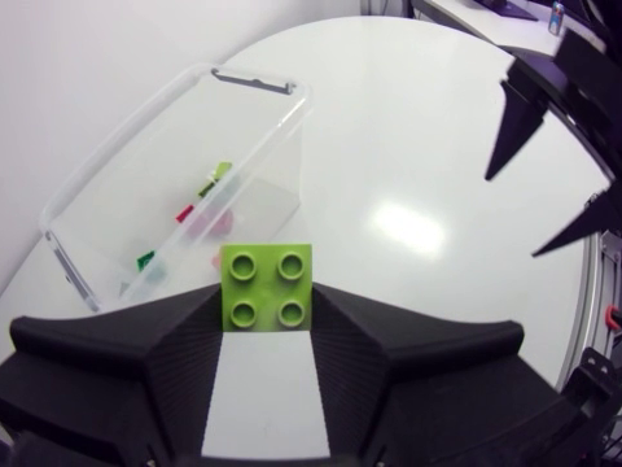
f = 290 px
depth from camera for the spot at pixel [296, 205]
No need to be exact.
0.40 meters
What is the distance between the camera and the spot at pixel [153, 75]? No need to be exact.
0.51 meters
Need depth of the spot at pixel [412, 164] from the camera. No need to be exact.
0.43 meters
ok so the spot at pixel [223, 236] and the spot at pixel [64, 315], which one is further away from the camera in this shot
the spot at pixel [64, 315]
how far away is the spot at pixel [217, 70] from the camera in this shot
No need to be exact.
0.31 meters
